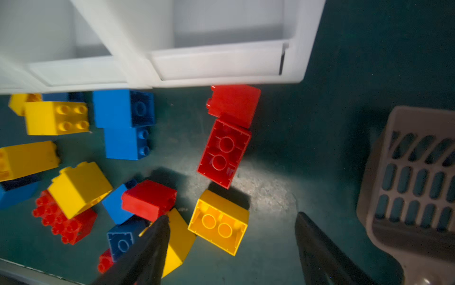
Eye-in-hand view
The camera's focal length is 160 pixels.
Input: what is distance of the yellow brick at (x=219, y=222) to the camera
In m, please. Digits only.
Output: 0.15
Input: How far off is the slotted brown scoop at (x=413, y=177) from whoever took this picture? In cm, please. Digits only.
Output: 13
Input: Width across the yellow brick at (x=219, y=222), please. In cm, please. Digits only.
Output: 5
